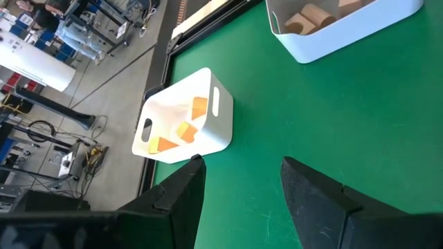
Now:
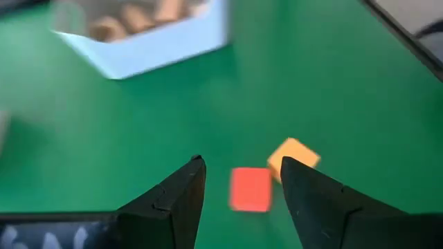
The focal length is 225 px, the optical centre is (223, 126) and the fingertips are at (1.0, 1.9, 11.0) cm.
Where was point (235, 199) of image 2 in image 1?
out of view
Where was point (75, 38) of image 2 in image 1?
[284, 36]
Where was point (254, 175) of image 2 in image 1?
out of view
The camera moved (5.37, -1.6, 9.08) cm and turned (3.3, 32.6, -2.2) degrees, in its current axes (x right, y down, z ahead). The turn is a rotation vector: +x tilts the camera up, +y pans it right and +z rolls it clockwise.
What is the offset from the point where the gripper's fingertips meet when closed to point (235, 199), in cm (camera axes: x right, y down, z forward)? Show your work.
Match in image 1: out of view, so can't triangulate
Depth by eye ≈ 18.2 cm
Right of the camera = (x - centre x) * depth / focal length = (235 - 223) * 18.2 / 225 = 1.0 cm
Down from the camera = (y - centre y) * depth / focal length = (199 - 126) * 18.2 / 225 = 5.9 cm
Offset = (right, down, depth) - fingertips = (1.0, 5.9, 18.2) - (1.0, 1.9, 11.0) = (0.0, 4.0, 7.2) cm
Between the fingers? no
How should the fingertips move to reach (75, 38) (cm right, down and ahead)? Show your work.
Match in image 1: (284, 36)
Lens distortion: small
Corrected for the turn = (284, 36) rotated by (-3.3, -32.6, 2.2) degrees = (156, 50)
Shift in x = 156 - 75 = 81 px
Pixels from centre = 156 - 223 = -67 px
Depth = (focal length * move right - pixels from centre * move ahead) / shift = (225 * 5.37 - (-67) * 9.08) / 81 = (1208.25 - (-608.36)) / 81 = 1816.61 / 81 = 22.4 cm
Right of the camera ≈ -15.0 cm
Down from the camera ≈ -9.0 cm
Offset = (right, down, depth) - fingertips = (-15.0, -9.0, 22.4) - (1.0, 1.9, 11.0) = (-16.0, -10.9, 11.4) cm
Between the fingers? no
